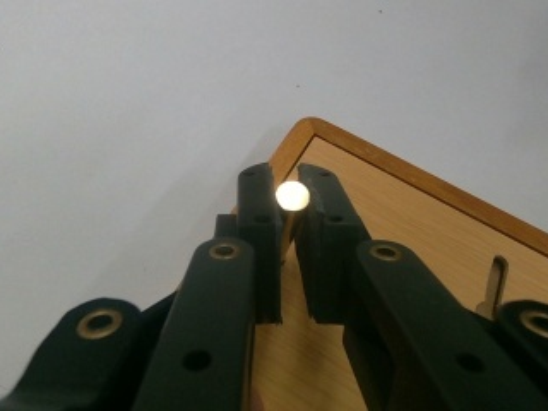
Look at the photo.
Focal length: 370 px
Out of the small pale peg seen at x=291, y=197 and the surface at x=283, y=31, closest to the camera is the small pale peg seen at x=291, y=197.
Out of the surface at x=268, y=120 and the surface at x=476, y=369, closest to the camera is the surface at x=476, y=369.
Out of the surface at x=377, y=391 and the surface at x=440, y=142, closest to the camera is the surface at x=377, y=391.
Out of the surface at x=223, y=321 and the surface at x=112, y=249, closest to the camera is the surface at x=223, y=321.
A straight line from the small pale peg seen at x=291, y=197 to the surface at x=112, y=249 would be 7 cm long.
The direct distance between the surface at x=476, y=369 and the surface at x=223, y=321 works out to 4 cm.
